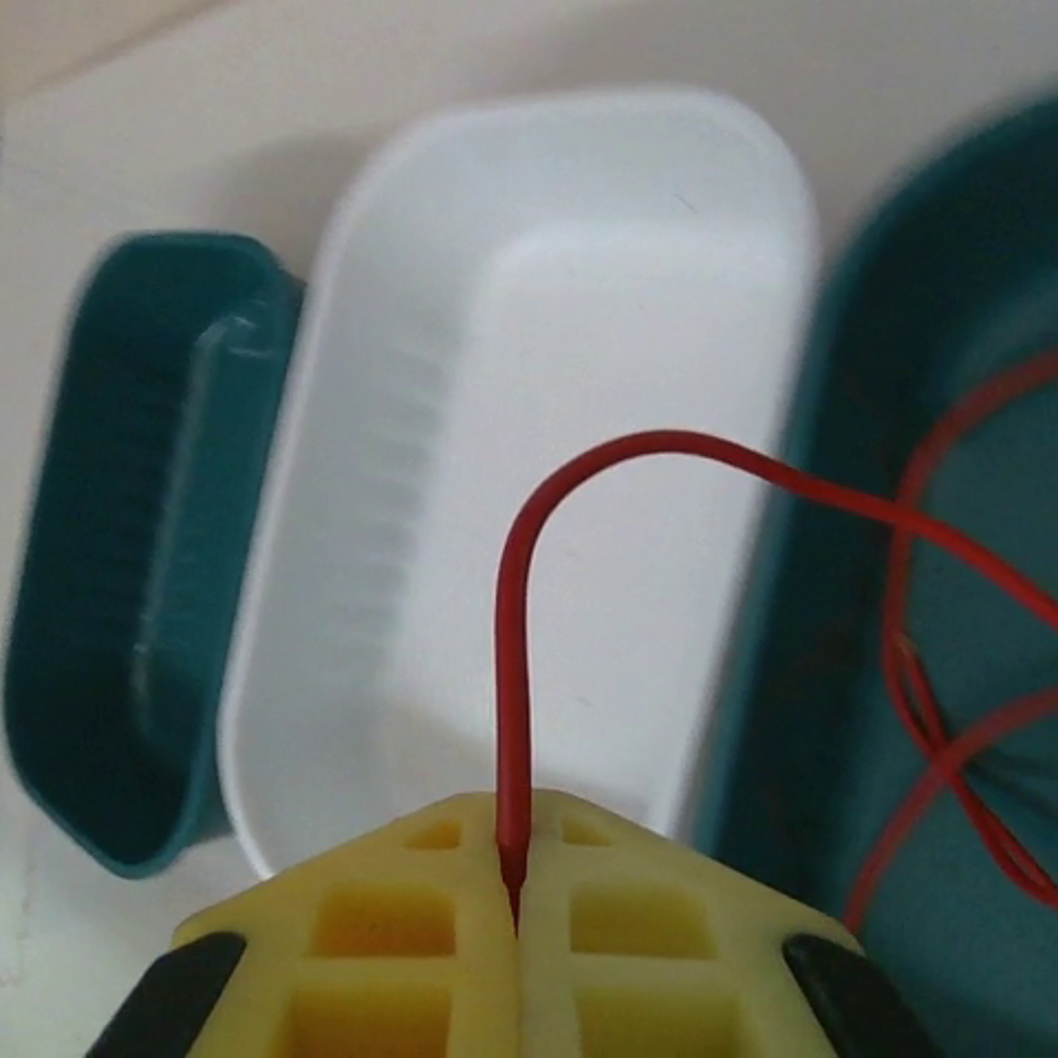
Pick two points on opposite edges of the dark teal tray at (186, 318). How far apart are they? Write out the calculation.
True size ≈ 24.3 cm
Edges: (99, 861), (188, 234)
Apparent size = √((188 - 99)² + (861 - 234)²) = 633 px
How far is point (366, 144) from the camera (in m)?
0.37
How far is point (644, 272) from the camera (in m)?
0.28
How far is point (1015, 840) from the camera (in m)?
0.20
